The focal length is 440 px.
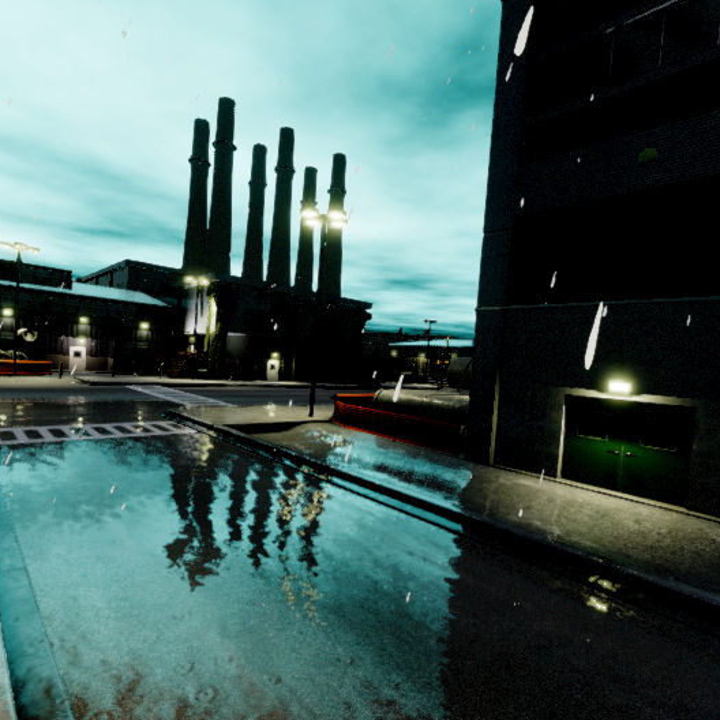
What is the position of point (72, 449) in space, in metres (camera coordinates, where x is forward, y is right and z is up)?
(12.50, -8.58, -2.70)

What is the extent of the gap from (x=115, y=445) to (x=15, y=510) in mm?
5933

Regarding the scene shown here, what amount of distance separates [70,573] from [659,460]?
12.9m

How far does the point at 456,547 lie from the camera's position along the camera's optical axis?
7.77 meters

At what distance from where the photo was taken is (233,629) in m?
4.86

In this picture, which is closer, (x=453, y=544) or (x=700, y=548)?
(x=453, y=544)

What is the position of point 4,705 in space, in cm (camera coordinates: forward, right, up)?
(320, -282, -275)

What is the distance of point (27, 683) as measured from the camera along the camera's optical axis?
3693 mm

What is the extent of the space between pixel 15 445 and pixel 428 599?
13.0m

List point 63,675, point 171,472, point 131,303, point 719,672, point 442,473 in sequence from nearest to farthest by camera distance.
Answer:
point 63,675, point 719,672, point 171,472, point 442,473, point 131,303

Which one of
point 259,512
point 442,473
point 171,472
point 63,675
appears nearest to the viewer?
point 63,675

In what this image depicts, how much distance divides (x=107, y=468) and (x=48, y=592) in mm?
6179

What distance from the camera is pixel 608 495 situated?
11.7 m

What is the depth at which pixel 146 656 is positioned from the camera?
169 inches

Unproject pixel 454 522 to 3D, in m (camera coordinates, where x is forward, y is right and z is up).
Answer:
(8.81, 1.91, -3.34)

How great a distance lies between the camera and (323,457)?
1493 centimetres

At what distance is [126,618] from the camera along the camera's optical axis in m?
4.87

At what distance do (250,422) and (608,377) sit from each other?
13.3 meters

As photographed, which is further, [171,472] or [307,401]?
[307,401]

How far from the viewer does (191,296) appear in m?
48.7

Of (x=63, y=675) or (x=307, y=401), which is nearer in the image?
(x=63, y=675)

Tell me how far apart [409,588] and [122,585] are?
3.96 m

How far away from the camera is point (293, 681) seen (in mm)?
4153
